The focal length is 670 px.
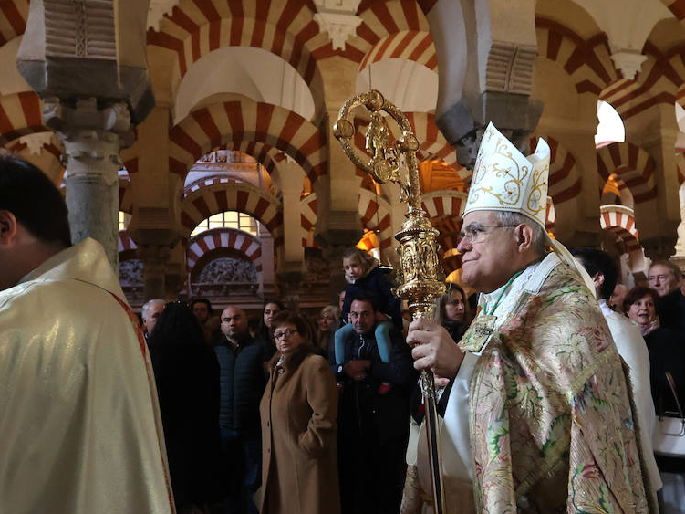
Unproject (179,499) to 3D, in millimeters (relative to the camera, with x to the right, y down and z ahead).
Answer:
(-859, 1285, 3515)

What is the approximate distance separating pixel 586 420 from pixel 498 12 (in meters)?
4.06

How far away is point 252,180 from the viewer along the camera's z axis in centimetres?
2411

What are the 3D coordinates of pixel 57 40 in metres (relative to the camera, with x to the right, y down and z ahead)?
(-1.60, -1.22, 3.96)

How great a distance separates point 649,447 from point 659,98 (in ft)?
29.8

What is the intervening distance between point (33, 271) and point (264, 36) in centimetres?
780

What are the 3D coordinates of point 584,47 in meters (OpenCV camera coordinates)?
(3.32, -2.85, 9.24)

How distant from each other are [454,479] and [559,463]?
0.26 meters

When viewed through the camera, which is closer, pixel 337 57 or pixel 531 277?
pixel 531 277

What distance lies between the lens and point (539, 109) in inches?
201

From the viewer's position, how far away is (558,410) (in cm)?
151

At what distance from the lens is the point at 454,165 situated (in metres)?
17.7

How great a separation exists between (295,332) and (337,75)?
4934 mm

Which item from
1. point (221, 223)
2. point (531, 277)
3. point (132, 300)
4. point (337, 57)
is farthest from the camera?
point (221, 223)

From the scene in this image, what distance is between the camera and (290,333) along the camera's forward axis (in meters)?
3.69

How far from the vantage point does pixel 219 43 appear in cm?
877

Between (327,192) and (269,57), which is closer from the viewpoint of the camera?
(327,192)

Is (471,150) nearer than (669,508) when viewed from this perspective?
No

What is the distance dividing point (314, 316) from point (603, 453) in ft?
45.6

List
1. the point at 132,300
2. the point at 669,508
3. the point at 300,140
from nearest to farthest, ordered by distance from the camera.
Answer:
the point at 669,508 → the point at 300,140 → the point at 132,300

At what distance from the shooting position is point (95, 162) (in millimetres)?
4382

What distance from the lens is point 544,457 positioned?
1526mm

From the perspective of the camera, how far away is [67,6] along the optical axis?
393 centimetres
